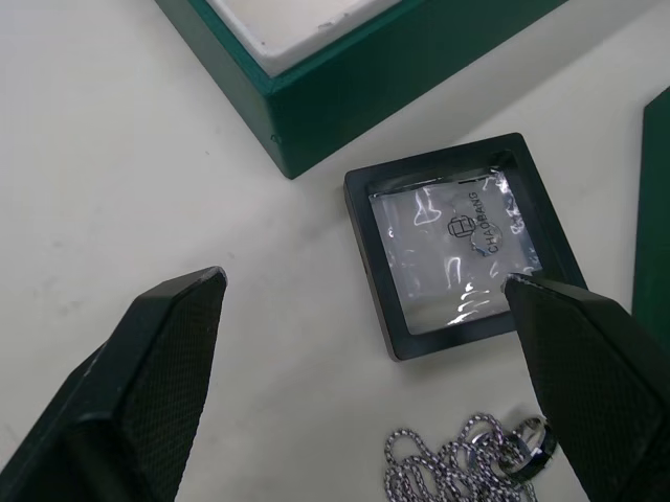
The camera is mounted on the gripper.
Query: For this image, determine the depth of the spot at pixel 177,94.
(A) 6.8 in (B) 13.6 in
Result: (A) 6.8 in
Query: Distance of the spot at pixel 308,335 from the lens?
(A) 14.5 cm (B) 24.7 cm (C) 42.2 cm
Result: (A) 14.5 cm
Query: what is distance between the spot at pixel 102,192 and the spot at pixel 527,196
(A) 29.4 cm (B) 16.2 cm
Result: (B) 16.2 cm
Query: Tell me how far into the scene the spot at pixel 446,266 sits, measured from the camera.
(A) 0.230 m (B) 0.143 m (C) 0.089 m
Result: (B) 0.143 m
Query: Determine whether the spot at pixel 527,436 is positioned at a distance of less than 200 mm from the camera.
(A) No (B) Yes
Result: (B) Yes
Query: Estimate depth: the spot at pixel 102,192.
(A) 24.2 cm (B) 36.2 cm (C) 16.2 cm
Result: (C) 16.2 cm
